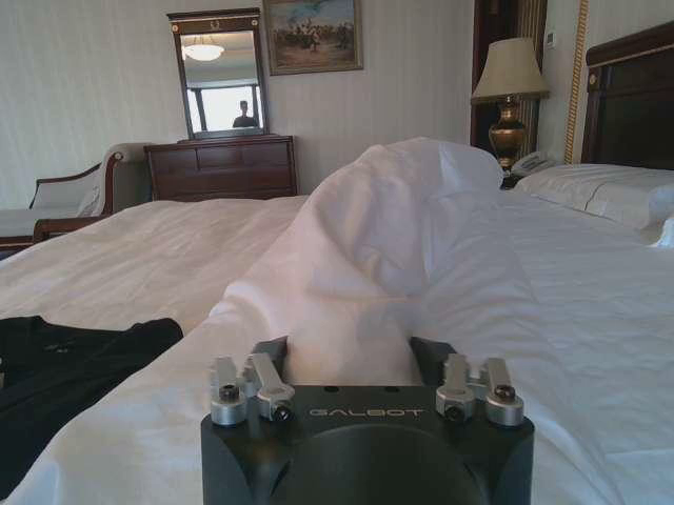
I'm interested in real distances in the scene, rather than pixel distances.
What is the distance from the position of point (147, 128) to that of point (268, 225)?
9.663ft

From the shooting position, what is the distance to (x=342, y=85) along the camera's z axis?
3559 millimetres

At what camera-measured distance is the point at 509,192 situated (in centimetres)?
186.8

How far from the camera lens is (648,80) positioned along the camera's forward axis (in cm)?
160.3

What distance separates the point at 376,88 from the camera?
357.3 centimetres

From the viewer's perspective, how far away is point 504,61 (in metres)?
2.26

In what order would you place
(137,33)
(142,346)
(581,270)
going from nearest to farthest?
(142,346) → (581,270) → (137,33)

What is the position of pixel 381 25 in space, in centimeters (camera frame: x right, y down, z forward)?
(41.6, -193.6, 343.1)

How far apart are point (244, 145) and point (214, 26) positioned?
1.07m

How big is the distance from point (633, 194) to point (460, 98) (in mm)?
2681

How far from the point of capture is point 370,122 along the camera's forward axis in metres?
3.65

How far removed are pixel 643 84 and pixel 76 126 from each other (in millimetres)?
4026

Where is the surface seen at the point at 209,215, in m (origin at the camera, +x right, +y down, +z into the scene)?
(-0.426, -0.142, 1.425)

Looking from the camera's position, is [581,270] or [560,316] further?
[581,270]

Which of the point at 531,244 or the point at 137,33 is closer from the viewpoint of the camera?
the point at 531,244

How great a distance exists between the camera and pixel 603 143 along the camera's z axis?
1.88 meters

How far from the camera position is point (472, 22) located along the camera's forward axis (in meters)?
3.44

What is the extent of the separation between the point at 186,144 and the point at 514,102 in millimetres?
2337

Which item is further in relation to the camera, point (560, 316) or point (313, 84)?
point (313, 84)

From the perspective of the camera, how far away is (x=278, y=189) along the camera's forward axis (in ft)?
10.85

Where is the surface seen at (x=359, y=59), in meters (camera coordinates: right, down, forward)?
(0.234, -1.680, 3.496)

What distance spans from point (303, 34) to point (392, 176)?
3.56 meters

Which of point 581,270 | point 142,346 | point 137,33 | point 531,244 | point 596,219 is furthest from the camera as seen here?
point 137,33
